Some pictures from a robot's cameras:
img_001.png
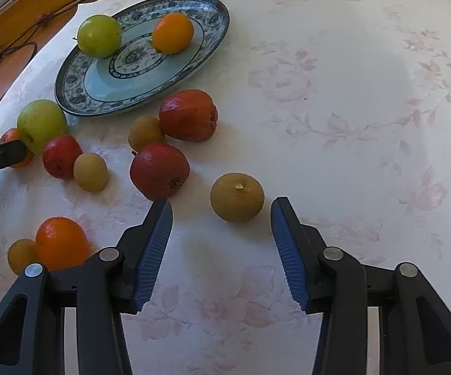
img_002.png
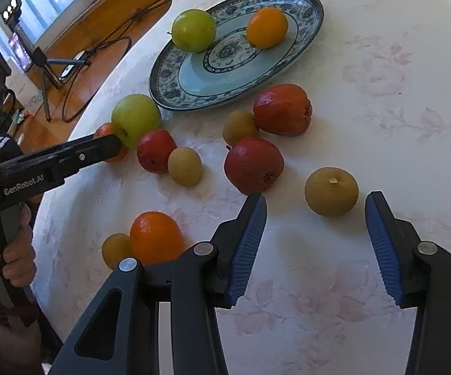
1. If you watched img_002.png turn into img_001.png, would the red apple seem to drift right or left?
left
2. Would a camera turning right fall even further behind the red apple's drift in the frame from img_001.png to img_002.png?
no
